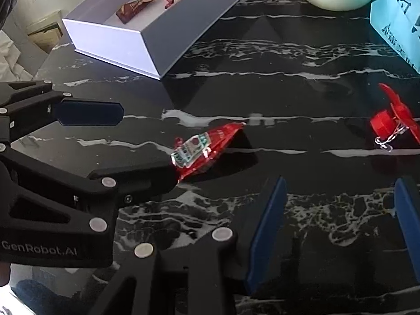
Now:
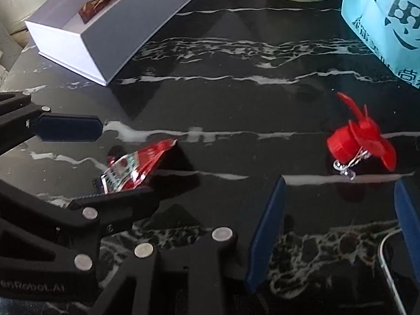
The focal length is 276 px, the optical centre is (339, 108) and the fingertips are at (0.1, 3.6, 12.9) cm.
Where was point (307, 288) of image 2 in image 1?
[359, 237]
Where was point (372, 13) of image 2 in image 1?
[400, 22]
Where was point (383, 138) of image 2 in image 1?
[413, 120]
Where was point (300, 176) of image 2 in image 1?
[348, 150]
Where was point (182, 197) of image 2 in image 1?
[248, 170]
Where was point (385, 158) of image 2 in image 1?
[416, 135]
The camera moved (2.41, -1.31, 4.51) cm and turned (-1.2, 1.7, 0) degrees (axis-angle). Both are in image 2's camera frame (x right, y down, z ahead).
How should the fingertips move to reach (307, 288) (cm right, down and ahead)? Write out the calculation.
Match in image 1: (359, 237)
Lens distortion: too large to triangulate
Depth by eye ≈ 11.9 cm
Right of the camera ≈ -1.6 cm
Down from the camera ≈ 9.2 cm
Offset = (right, down, depth) − fingertips = (-1.6, 9.2, 11.9) − (0.1, 3.6, 12.9) = (-1.7, 5.6, -1.0) cm
Between the fingers? no
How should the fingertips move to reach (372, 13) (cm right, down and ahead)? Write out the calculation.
Match in image 1: (400, 22)
Lens distortion: too large to triangulate
Depth by eye ≈ 18.4 cm
Right of the camera ≈ 2.3 cm
Down from the camera ≈ -6.7 cm
Offset = (right, down, depth) − fingertips = (2.3, -6.7, 18.4) − (0.1, 3.6, 12.9) = (2.2, -10.3, 5.5) cm
Between the fingers? no
